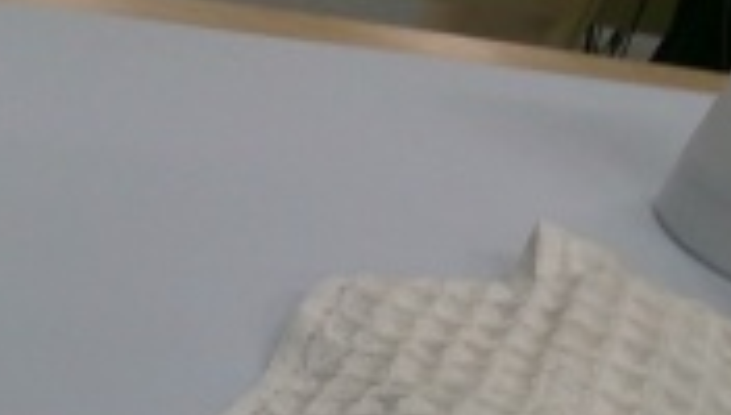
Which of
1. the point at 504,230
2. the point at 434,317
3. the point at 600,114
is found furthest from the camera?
the point at 600,114

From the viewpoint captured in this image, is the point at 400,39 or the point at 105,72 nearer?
the point at 105,72

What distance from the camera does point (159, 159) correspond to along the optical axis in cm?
30.3

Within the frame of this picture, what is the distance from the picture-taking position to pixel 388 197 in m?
0.334

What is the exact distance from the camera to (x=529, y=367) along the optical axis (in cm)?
23.6

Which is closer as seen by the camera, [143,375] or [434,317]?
[143,375]

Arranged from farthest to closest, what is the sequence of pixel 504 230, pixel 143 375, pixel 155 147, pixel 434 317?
pixel 504 230 > pixel 155 147 > pixel 434 317 > pixel 143 375

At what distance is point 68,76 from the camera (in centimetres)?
33.4

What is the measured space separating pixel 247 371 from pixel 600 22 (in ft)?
6.625

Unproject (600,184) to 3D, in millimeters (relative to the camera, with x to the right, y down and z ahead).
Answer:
(98, -9, 409)

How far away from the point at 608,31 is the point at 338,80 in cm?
184.8

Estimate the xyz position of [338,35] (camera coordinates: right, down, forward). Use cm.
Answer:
(-1.7, -9.4, 51.2)

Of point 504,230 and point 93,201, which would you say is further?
point 504,230

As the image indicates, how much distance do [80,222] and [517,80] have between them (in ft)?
0.936

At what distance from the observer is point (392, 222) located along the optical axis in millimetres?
320

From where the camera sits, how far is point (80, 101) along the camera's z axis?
320 millimetres

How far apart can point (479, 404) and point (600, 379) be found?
0.041m

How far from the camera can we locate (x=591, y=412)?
22.3cm

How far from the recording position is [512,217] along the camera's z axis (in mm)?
354

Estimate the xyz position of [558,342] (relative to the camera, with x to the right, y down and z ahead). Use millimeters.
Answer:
(49, 36, 244)

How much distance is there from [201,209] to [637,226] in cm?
18.7

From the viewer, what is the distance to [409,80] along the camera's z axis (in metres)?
0.439

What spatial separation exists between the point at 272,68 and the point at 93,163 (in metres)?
0.130
